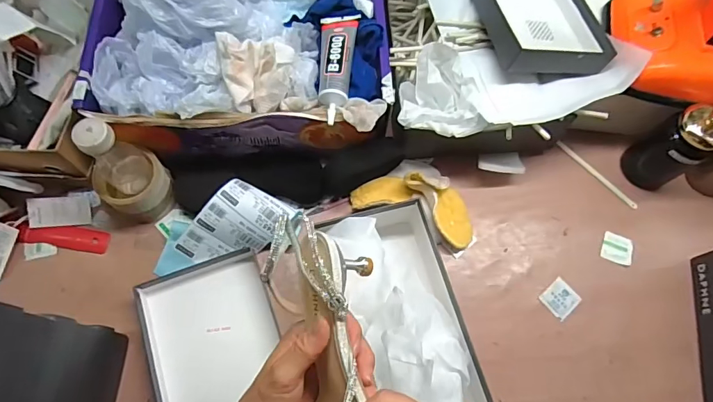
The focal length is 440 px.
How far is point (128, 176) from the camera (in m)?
0.54
